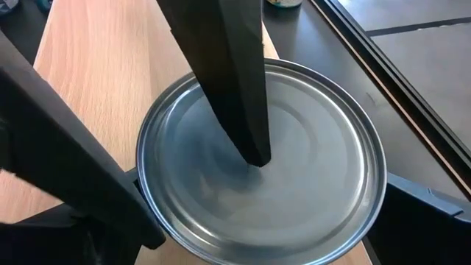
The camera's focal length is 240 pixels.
<question>whats the distance gripper tips -> the silver-lidded tin located at (287, 213)
Give it in centimetres.</question>
<answer>3.4 centimeters, roughly.</answer>
